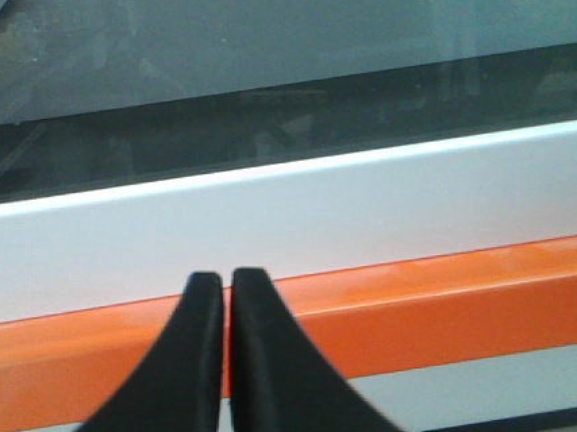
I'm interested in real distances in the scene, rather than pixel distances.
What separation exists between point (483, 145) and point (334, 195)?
4.6cm

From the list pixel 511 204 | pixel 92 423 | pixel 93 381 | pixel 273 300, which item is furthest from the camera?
pixel 511 204

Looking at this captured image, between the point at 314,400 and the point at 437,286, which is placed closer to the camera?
the point at 314,400

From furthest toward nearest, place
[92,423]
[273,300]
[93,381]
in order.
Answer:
[93,381] → [273,300] → [92,423]

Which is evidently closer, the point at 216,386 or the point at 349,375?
the point at 216,386

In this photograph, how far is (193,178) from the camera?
196 mm

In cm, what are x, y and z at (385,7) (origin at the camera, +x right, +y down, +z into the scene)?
(13.3, -28.5, 90.0)

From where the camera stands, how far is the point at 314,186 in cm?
19.6

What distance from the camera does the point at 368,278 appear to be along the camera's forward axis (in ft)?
0.662

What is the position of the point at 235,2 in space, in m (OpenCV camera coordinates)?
(-0.070, -0.287, 0.863)

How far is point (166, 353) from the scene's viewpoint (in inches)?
3.57

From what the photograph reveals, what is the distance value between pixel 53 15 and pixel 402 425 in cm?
77.3

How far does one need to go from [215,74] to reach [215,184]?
28.98 inches

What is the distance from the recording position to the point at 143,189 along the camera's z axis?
191mm

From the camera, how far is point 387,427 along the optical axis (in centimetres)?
7.3

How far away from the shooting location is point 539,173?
20.6cm

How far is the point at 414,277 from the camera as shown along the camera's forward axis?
201mm

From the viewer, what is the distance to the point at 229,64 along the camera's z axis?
89.5 cm

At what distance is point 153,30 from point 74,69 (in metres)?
0.119

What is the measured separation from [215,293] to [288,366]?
0.025m

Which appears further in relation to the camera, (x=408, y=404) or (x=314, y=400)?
(x=408, y=404)

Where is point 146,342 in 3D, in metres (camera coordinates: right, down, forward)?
(-0.039, 0.035, 0.184)

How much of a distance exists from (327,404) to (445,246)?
0.138 meters
